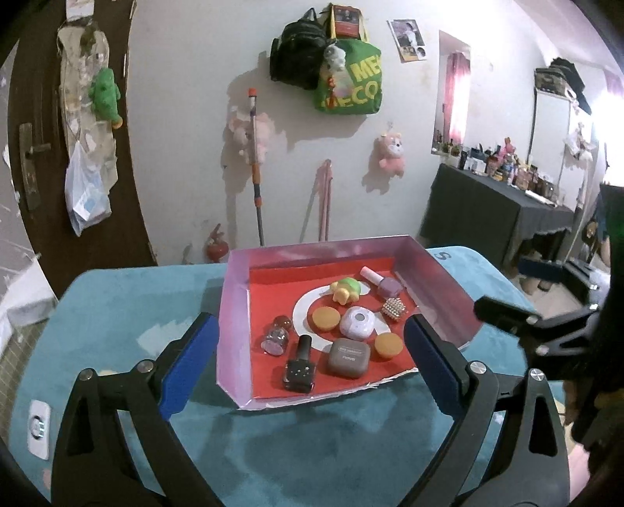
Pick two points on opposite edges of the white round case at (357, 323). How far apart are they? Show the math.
True size ≈ 4.6 cm
Endpoints: (341, 318), (374, 329)
Apparent size = sqrt((374 - 341)^2 + (329 - 318)^2) = 35 px
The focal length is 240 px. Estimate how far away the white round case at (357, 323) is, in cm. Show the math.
Depth = focal length * true size / apparent size = 240 * 4.6 / 35 = 31.5 cm
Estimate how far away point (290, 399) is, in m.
0.220
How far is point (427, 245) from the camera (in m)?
1.655
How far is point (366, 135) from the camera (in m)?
1.186
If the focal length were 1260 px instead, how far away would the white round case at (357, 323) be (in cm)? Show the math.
Depth = focal length * true size / apparent size = 1260 * 4.6 / 35 = 165.6 cm
